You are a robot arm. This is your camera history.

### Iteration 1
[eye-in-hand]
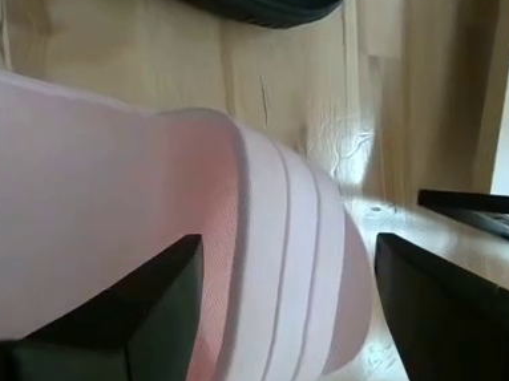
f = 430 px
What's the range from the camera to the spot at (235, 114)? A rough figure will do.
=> 19 cm.
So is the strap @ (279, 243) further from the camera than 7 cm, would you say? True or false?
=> True.
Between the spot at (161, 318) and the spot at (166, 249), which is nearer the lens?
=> The spot at (161, 318).

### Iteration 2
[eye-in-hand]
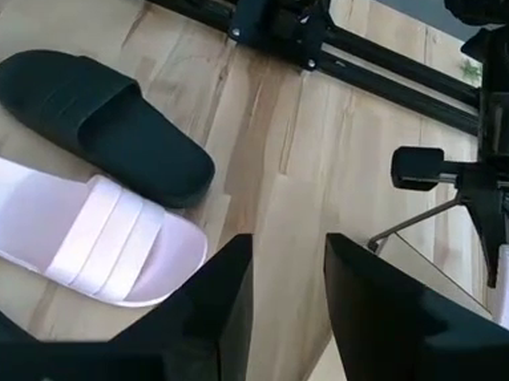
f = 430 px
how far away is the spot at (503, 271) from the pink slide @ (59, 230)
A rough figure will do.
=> 35 cm.
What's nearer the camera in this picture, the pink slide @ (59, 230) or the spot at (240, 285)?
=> The spot at (240, 285).
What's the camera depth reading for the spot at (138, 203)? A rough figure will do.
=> 39 cm.
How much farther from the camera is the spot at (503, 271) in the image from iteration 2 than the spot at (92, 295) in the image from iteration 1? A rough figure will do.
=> 14 cm.
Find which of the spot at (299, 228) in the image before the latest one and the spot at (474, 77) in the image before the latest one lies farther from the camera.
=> The spot at (474, 77) in the image before the latest one.

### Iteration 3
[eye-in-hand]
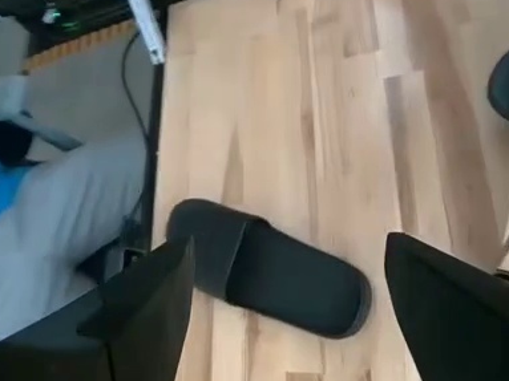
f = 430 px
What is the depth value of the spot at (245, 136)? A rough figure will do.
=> 56 cm.
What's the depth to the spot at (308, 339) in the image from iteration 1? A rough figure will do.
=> 15 cm.
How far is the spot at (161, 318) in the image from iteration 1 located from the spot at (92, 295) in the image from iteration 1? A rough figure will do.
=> 9 cm.
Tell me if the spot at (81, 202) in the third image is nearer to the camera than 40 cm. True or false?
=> False.
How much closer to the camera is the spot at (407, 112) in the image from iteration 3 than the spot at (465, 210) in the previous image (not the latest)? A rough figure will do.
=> 10 cm.
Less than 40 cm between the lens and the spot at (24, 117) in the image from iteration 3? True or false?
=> False.
